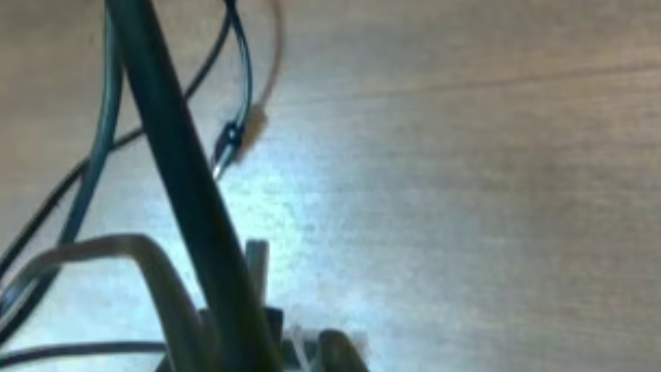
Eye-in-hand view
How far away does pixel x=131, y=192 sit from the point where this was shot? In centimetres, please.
Approximately 39.2cm
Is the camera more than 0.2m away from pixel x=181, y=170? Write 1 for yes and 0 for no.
0
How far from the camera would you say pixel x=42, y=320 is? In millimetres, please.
Approximately 515mm
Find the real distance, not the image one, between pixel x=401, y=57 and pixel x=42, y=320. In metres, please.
Approximately 0.373m
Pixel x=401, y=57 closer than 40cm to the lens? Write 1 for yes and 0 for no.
1
